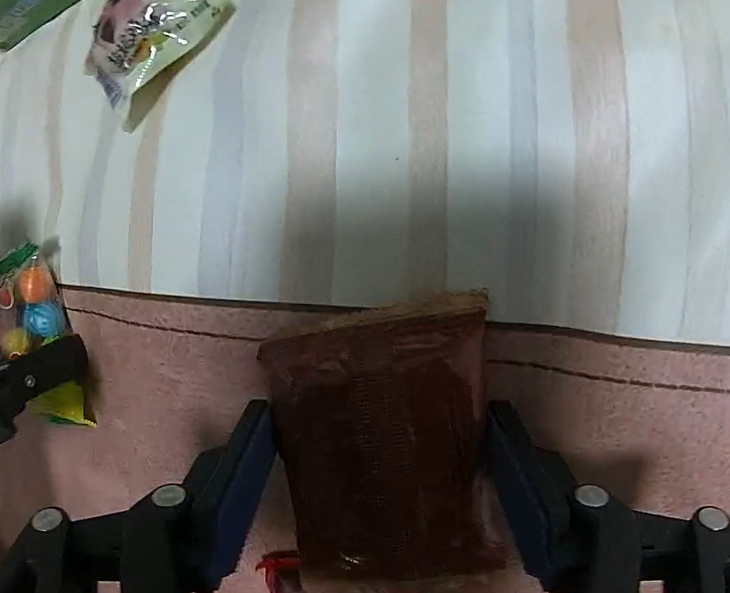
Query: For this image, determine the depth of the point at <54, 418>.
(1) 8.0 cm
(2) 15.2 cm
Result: 2
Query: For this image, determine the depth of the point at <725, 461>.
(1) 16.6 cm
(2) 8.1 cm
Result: 2
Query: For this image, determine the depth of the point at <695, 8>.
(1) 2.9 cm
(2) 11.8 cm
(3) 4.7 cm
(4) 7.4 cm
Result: 4
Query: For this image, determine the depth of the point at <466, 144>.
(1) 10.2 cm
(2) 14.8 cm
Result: 1
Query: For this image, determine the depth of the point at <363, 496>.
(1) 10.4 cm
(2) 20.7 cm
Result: 1
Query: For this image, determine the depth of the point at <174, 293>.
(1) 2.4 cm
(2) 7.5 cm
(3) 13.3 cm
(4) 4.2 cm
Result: 3
